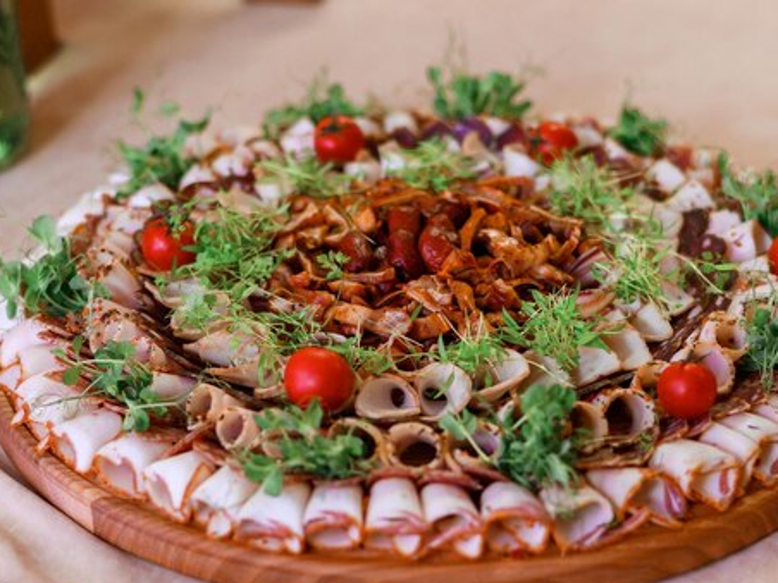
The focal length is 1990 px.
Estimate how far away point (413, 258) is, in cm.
96.6
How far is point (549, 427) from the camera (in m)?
0.82
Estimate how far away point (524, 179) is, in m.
1.05
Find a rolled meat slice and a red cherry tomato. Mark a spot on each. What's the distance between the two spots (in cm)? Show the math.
Rolled meat slice: pixel (699, 470), depth ≈ 82.8 cm
Red cherry tomato: pixel (319, 379), depth ≈ 85.4 cm
Offset in the image plane ≈ 16.4 cm
Depth offset = 85.4 − 82.8 = 2.6 cm
Total distance = √(offset in the image plane² + depth offset²) = √(16.4² + 2.6²) = 16.6 cm
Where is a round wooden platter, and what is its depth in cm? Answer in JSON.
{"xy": [436, 573], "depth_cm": 80.3}
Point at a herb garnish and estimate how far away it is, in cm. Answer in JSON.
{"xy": [529, 437], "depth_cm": 81.6}
